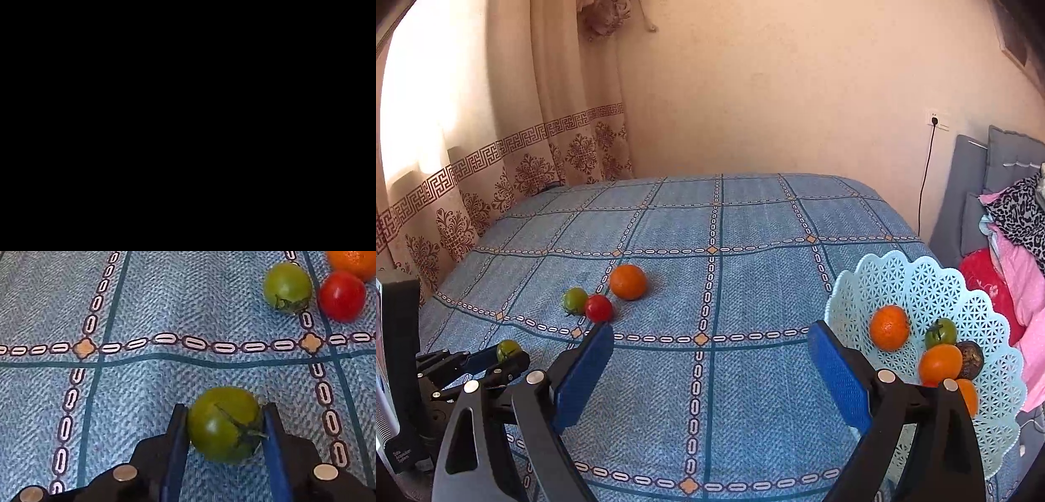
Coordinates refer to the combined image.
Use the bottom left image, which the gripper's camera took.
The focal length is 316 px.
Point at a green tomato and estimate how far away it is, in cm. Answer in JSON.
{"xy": [225, 424], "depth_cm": 10.4}
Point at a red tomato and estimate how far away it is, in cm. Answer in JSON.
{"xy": [341, 296], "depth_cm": 16.7}
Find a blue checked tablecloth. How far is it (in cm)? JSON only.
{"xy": [23, 404], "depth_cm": 13.9}
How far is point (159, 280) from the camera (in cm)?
19.7
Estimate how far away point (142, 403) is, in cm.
14.1
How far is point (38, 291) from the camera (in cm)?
19.7
